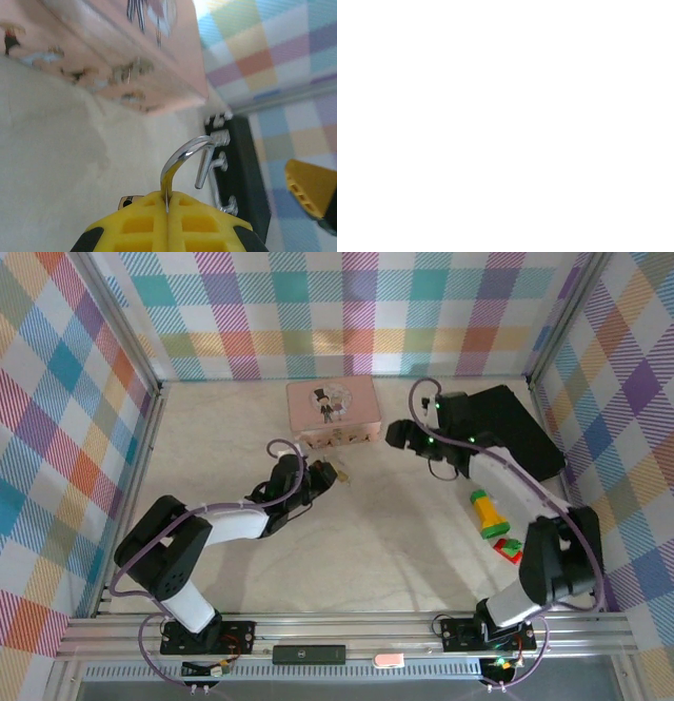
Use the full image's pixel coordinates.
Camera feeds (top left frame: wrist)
Prompt: is the spot at x=16, y=131 nearer to camera compared to the thin silvery shackle at x=179, y=153
Response: nope

Prompt: How far do you reckon the spot at x=44, y=90 is from the thin silvery shackle at x=179, y=153? No need to be exact.
Response: 15 cm

Prompt: Range to the spot at x=205, y=111? No need to be exact.
Response: 50 cm

Prompt: Compute the depth of the spot at x=249, y=42 in camera coordinates. No need to be exact.
Response: 51 cm

Prompt: Which would the camera see as farther away: the spot at x=332, y=135 or the spot at x=110, y=74?
Response: the spot at x=332, y=135

Prompt: How far into the scene is the spot at x=44, y=90, counting from the camera? No need to be exact.
Response: 17 cm

